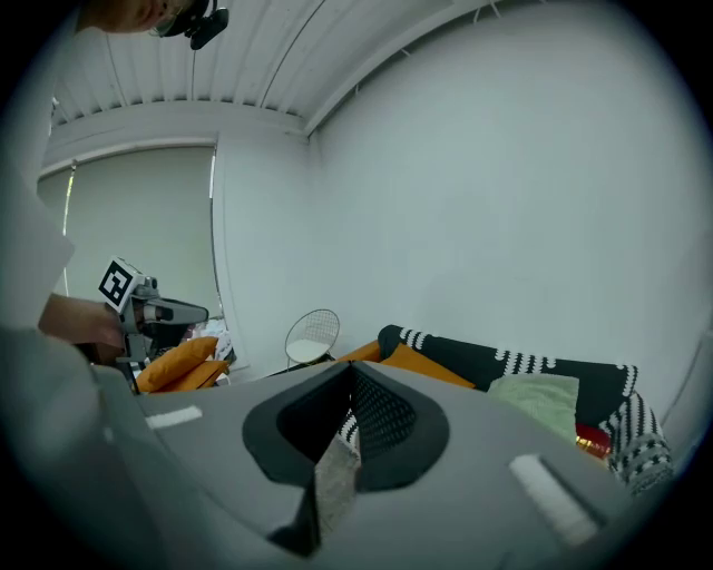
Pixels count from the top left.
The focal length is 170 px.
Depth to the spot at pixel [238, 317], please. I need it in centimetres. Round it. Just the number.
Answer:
145
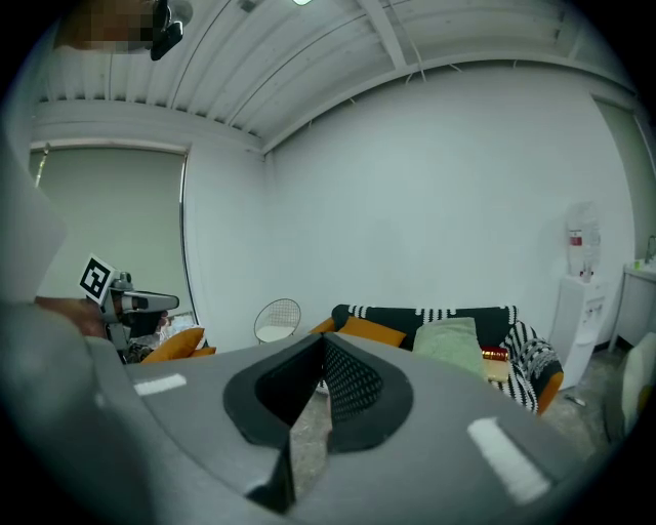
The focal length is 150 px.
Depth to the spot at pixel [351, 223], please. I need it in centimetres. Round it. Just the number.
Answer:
150
